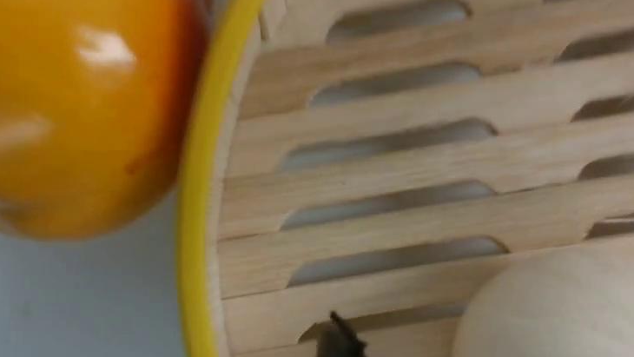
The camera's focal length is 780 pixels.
Quick one: how much further out is pixel <171, 278> than pixel <609, 221>, in inches? Number only. Answer: 1.2
Pixel <489, 144> to pixel <249, 80>, how far, in inches? Number only. Answer: 2.5
how far away is pixel <159, 257> from the camera in this shot
(in inches) Number only. Answer: 9.0
what is distance of pixel <516, 214> to the camera
(in inches) Number only. Answer: 7.8
How far is it from pixel <609, 221> over to pixel <516, 214>, in inches? Number only. Answer: 0.9
Could you estimate how far pixel <335, 7> is from the camera, in inches? Number only. Answer: 7.7
